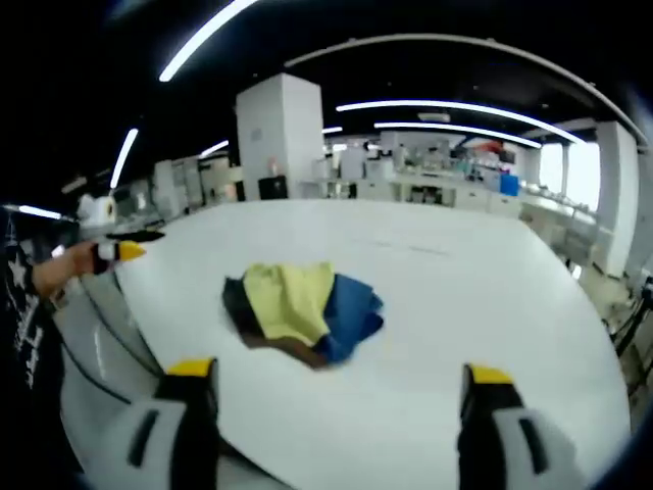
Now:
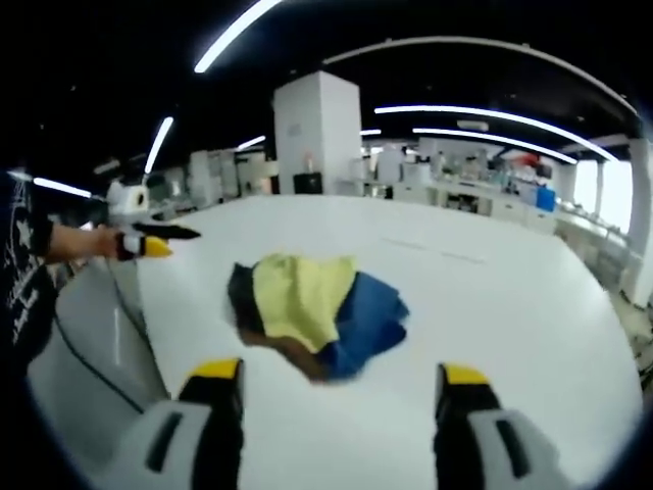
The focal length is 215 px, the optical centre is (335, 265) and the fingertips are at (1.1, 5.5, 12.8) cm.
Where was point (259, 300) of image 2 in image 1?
[255, 308]
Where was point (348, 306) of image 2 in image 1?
[332, 305]
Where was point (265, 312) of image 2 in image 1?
[262, 318]
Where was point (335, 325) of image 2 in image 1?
[324, 321]
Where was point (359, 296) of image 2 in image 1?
[340, 296]
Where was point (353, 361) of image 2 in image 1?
[345, 349]
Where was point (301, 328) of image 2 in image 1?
[296, 327]
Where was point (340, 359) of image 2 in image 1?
[334, 348]
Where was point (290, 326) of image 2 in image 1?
[286, 327]
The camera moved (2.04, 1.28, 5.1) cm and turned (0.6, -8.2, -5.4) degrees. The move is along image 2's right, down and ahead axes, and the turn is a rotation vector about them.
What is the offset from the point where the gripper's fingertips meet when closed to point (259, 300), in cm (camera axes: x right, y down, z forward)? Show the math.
Match in image 1: (255, 308)
Lens distortion: too large to triangulate
Estimated depth ~ 28.3 cm
Right of the camera ~ -10.5 cm
Down from the camera ~ 4.9 cm
Offset = (right, down, depth) - fingertips = (-10.5, 4.9, 28.3) - (1.1, 5.5, 12.8) = (-11.6, -0.6, 15.5) cm
Is that point where the fingertips would close? no
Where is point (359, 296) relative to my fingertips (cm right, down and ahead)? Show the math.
Match in image 1: (340, 296)
Lens distortion: small
With the camera's turn undone = (340, 296) rotated by (-0.6, 8.2, 5.4) degrees = (368, 301)
Shift in x = 368 - 359 = 9 px, too small to triangulate
Estimated depth ~ 29.4 cm
Right of the camera = (x - centre x) * depth / focal length = (359 - 335) * 29.4 / 215 = 3.3 cm
Down from the camera = (y - centre y) * depth / focal length = (296 - 265) * 29.4 / 215 = 4.2 cm
Offset = (right, down, depth) - fingertips = (3.3, 4.2, 29.4) - (1.1, 5.5, 12.8) = (2.2, -1.3, 16.6) cm
Is that point where the fingertips would close? no
